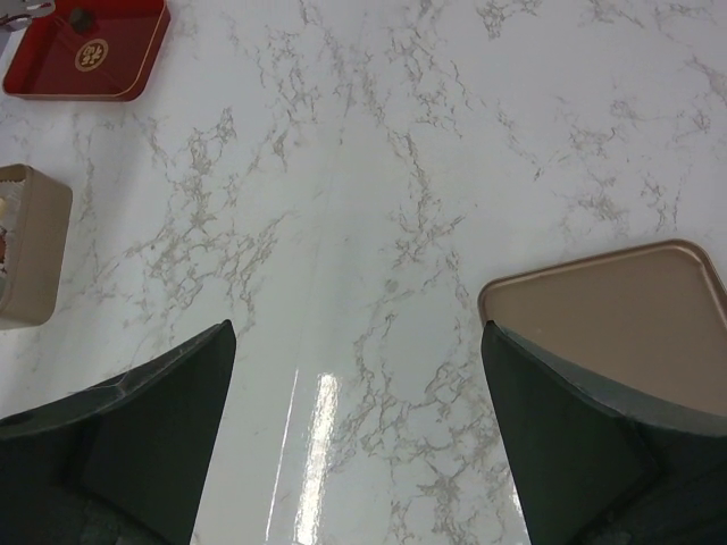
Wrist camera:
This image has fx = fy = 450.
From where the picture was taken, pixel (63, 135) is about twenty-three inches away.
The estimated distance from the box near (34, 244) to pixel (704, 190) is twenty-seven inches.
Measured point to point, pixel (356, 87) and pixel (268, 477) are sixteen inches apart.
